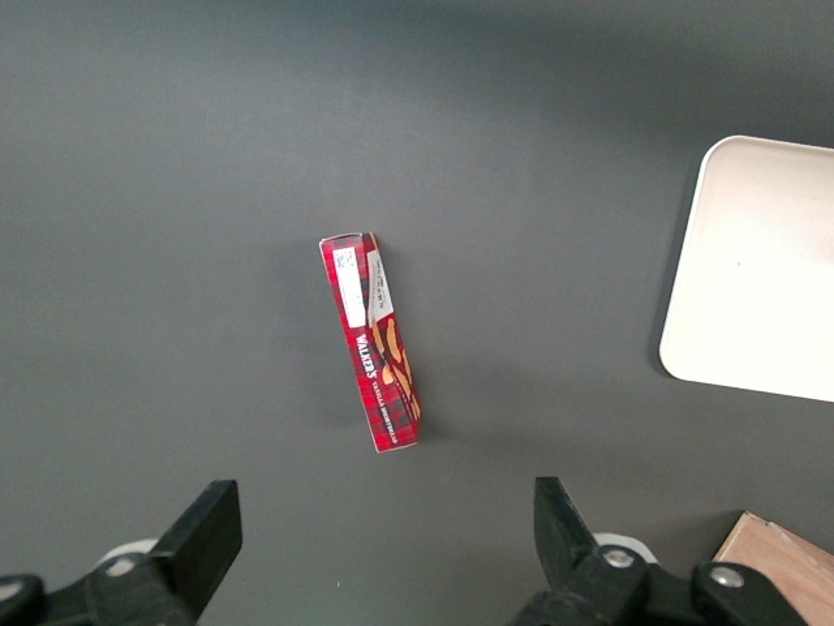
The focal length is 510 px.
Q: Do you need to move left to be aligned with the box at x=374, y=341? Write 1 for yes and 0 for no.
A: 1
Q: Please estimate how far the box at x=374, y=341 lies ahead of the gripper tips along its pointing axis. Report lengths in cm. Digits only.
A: 33.7
